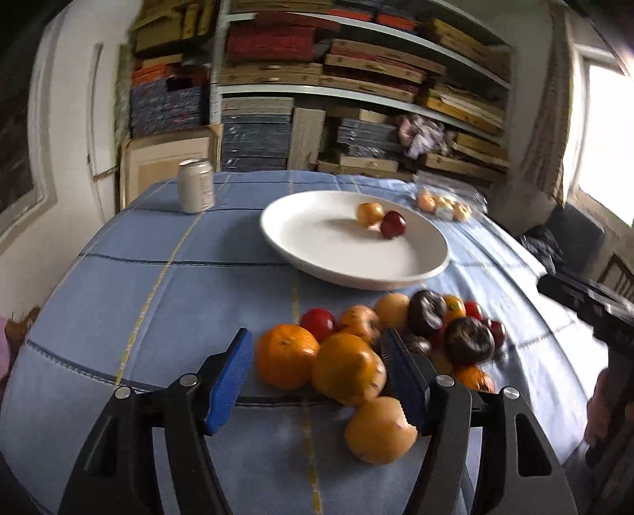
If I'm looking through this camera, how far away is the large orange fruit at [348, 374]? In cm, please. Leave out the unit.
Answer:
12.8
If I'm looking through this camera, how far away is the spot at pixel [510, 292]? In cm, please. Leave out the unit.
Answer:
29.0
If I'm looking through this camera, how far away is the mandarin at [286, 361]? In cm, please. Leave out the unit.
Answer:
14.8
